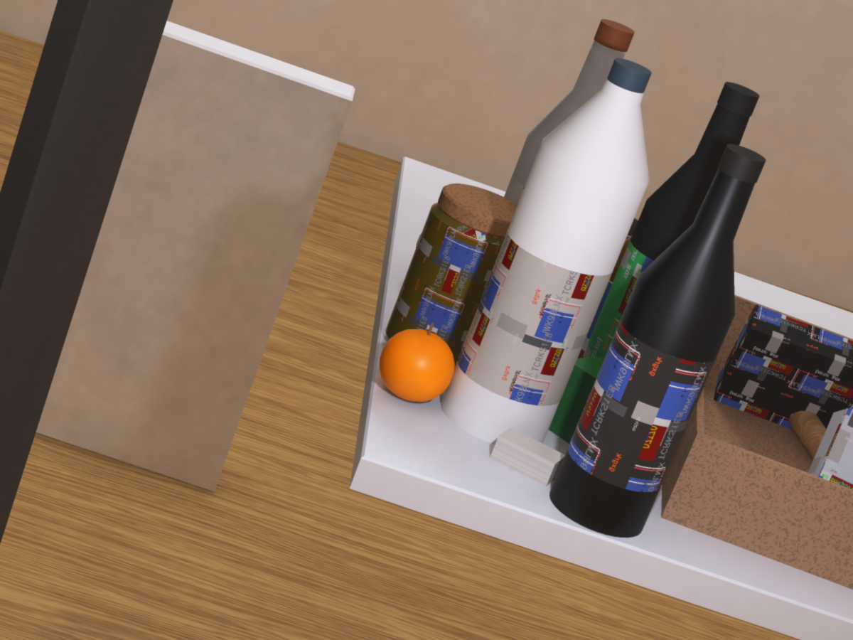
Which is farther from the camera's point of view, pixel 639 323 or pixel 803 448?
pixel 803 448

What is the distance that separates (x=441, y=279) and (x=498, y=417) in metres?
0.143

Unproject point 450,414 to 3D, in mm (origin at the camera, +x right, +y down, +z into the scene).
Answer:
(19, 75, 1764)

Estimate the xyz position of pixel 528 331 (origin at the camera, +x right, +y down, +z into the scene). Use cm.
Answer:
(7.9, 0.8, 171.7)

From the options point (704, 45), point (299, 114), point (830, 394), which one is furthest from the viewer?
point (704, 45)

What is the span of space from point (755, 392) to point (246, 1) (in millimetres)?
3195

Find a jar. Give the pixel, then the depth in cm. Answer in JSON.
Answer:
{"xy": [452, 264], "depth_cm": 181.7}

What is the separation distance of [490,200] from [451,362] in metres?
0.162

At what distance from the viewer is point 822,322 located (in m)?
2.375

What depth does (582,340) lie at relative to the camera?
1746 millimetres

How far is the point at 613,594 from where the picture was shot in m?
3.416

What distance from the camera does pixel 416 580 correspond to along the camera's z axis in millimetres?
3229

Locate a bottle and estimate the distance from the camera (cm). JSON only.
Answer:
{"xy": [554, 264], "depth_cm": 169.8}

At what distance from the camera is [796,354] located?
77.15 inches

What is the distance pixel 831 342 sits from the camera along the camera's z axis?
6.460 feet

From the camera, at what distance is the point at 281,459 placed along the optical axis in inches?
135.74

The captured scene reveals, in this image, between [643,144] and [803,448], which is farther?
[803,448]

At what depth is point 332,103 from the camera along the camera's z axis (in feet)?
10.013

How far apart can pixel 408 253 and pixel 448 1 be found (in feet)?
9.837
